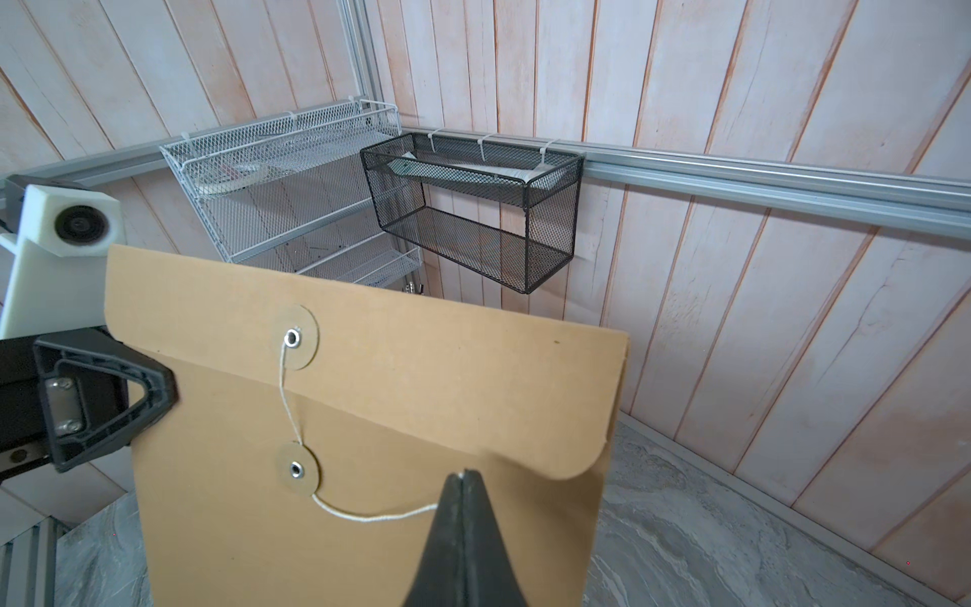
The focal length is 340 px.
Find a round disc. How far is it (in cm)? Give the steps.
Pixel: (295, 462)
Endpoints: (277, 451), (318, 485)
Span in pixels = √((318 - 277)² + (485 - 451)²) = 53 px
True span ≈ 2.4 cm
Depth = focal length · true span / span in pixels = 340 · 2.4 / 53 = 15.4 cm
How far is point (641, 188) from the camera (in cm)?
43.1
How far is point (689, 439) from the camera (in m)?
0.532
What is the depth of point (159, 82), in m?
0.481
